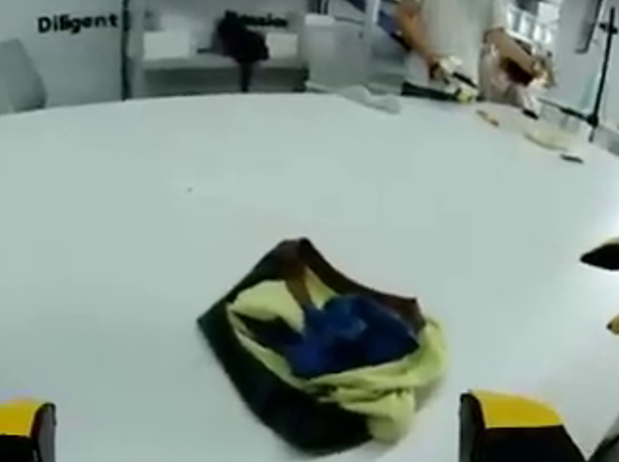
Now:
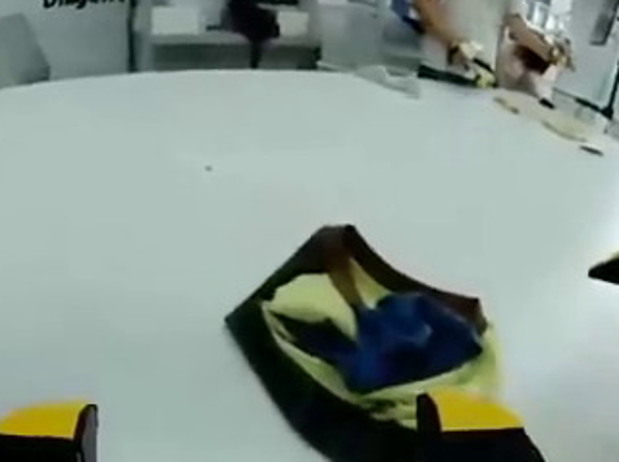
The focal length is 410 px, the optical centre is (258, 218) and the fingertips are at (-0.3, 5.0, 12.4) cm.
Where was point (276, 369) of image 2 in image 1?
[238, 361]
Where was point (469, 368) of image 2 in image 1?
[409, 360]
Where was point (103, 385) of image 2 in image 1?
[83, 382]
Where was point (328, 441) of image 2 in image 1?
[279, 422]
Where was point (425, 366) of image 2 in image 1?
[364, 357]
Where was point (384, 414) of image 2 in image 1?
[328, 398]
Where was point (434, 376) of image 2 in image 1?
[375, 365]
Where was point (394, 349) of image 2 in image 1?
[333, 342]
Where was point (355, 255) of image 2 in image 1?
[309, 264]
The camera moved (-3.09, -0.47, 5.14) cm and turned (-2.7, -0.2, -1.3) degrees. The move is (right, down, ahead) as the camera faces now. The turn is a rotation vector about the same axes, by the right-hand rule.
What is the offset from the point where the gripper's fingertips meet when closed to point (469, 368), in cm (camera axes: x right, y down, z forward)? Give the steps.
Same point in image 1: (409, 360)
Lens distortion: too large to triangulate
Depth ≈ 25.7 cm
Right of the camera ≈ 15.4 cm
Down from the camera ≈ 11.0 cm
From the fingertips = (right, down, depth) − fingertips = (15.4, 11.0, 25.7) − (-0.3, 5.0, 12.4) = (15.7, 6.0, 13.3) cm
Is that point where the fingertips would close? no
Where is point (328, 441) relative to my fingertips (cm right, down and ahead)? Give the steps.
Same point in image 1: (279, 422)
Lens distortion: too large to triangulate
Depth ≈ 23.4 cm
Right of the camera ≈ 4.5 cm
Down from the camera ≈ 14.4 cm
From the fingertips = (right, down, depth) − fingertips = (4.5, 14.4, 23.4) − (-0.3, 5.0, 12.4) = (4.8, 9.4, 11.0) cm
Is that point where the fingertips would close? no
